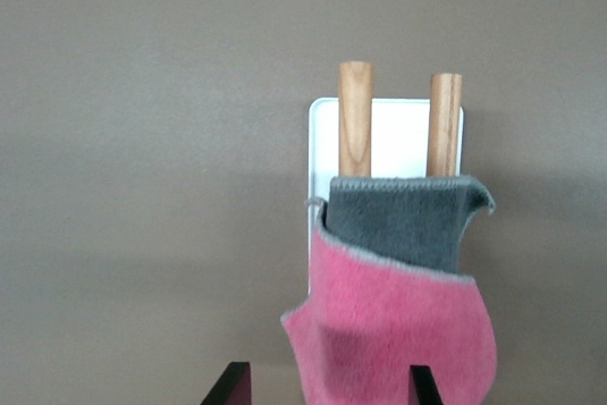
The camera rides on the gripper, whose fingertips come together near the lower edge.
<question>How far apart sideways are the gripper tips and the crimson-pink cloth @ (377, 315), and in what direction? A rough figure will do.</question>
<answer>right by 2 centimetres</answer>
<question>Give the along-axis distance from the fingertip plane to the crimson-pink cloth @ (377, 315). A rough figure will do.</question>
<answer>3 centimetres</answer>
